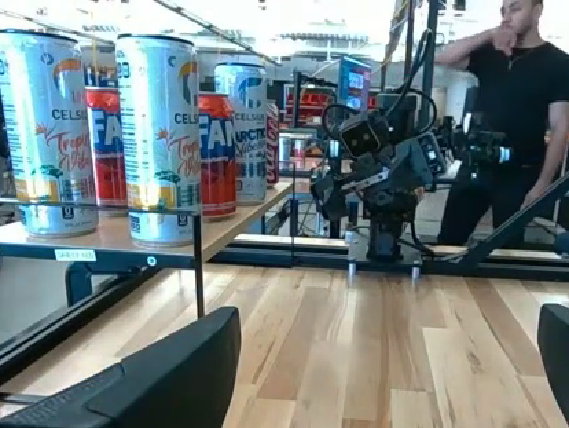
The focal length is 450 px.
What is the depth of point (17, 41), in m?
0.319
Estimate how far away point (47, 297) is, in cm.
236.0
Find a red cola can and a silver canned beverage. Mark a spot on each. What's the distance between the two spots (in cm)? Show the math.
Red cola can: at (213, 105), depth ≈ 41.9 cm
Silver canned beverage: at (241, 77), depth ≈ 52.3 cm
Gap in the image plane ≈ 6.7 cm
Depth gap = 52.3 - 41.9 = 10.4 cm
Distance = √(gap in the image plane² + depth gap²) = √(6.7² + 10.4²) = 12.4 cm
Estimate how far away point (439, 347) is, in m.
0.521
